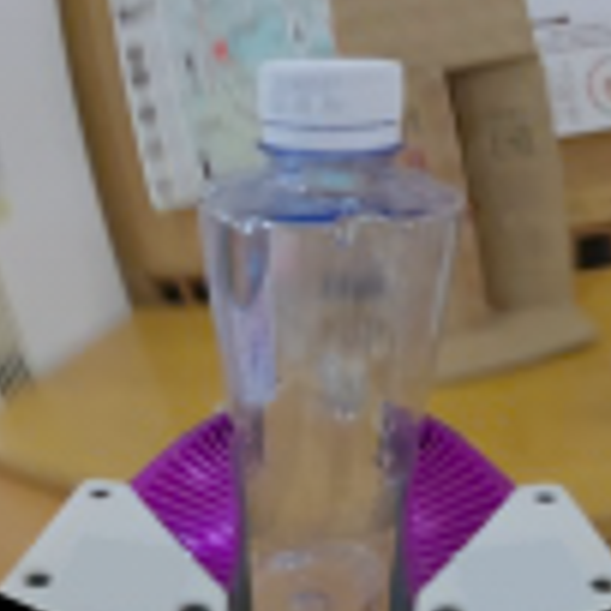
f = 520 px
(1) i need the depth for the surface at (218, 32)
[centimeters] Reply in plain English.
Solution: Judging by eye, the surface at (218, 32) is 75.0 cm from the camera.
(2) The surface at (362, 32) — depth, in centimeters? Reply in plain English.
Solution: Relative to the camera, the surface at (362, 32) sits at a depth of 48.4 cm.
(3) Which object, the surface at (146, 338) or the surface at (422, 26), has more distance to the camera? Reply in plain English.
Solution: Between the surface at (422, 26) and the surface at (146, 338), the one that lies farther from the camera is the surface at (146, 338).
(4) Which of the surface at (200, 260) or the surface at (548, 152) is the shorter distance from the camera? Reply in plain English.
Solution: Between the surface at (200, 260) and the surface at (548, 152), the lens is nearest to the surface at (548, 152).
(5) Give me the range from the camera to the surface at (170, 182). [centimeters] Reply in plain English.
Solution: The image puts the surface at (170, 182) at a depth of 88.9 cm.
(6) I need the actual distance from the surface at (200, 260) to the surface at (170, 182), not the on-screen one. [centimeters] Reply in plain English.
Solution: The Euclidean distance from the surface at (200, 260) to the surface at (170, 182) measures 15.1 cm.
